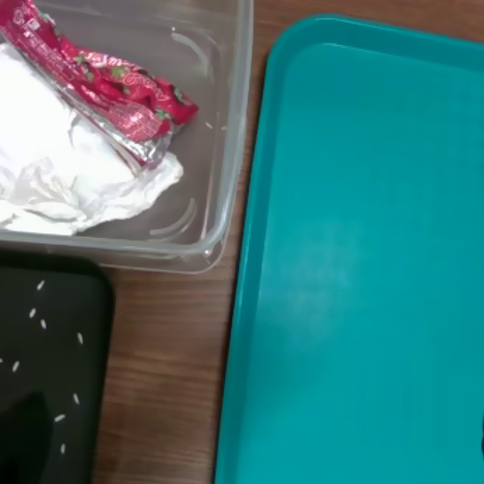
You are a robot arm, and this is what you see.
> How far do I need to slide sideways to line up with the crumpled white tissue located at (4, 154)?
left by 16.5 centimeters
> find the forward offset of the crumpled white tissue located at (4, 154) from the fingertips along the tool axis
20.9 centimeters
